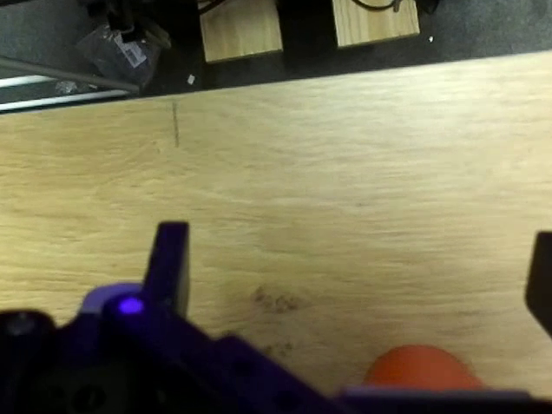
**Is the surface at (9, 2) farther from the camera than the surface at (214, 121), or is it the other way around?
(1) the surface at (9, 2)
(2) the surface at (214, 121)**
1

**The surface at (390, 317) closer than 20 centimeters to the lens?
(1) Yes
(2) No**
2

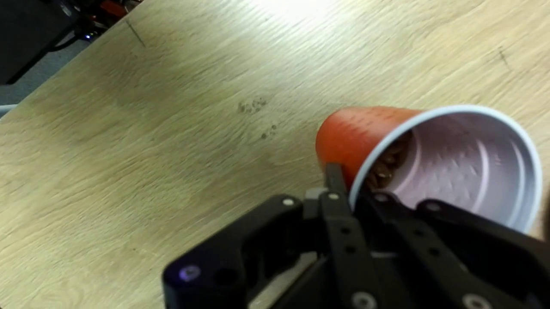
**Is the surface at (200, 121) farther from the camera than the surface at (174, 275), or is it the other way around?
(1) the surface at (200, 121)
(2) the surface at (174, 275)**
1

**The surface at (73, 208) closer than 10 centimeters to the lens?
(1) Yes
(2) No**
2

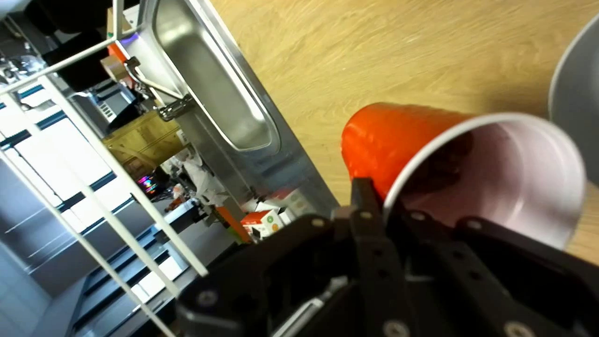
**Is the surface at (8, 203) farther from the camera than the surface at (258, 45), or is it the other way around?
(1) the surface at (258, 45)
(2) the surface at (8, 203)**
2

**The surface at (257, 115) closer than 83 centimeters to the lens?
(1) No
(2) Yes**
1

